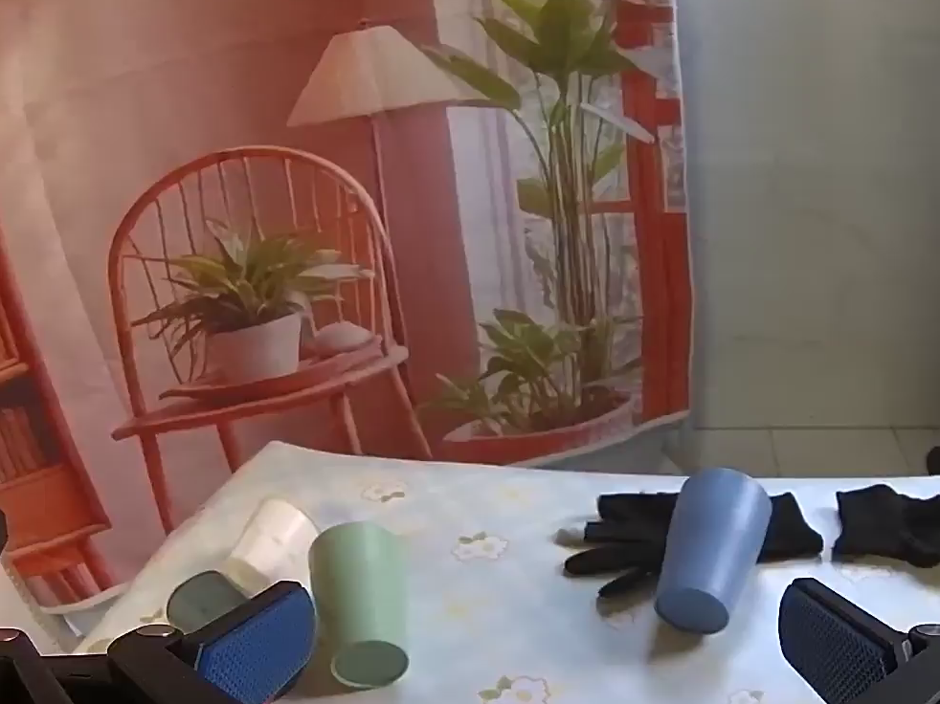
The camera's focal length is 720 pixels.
Which way would you flick the blue cup at pixel <721, 516>, left or right from the camera's view, to shrink its gap to the light green cup at pixel <353, 559>? Left.
If the arm must grab whichever item is horizontally nearer the left edge of the image, which does it take, the blue cup at pixel <721, 516> or the light green cup at pixel <353, 559>? The light green cup.
